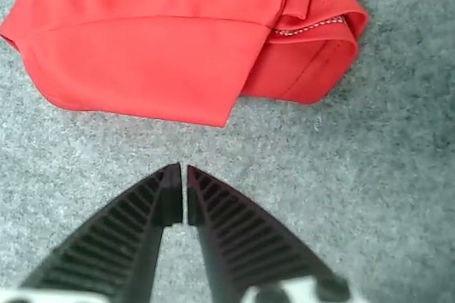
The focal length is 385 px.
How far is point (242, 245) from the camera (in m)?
0.092
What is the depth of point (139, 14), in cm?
19.9
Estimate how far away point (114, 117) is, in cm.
22.8
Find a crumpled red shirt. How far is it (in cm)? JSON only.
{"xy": [164, 5], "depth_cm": 19.8}
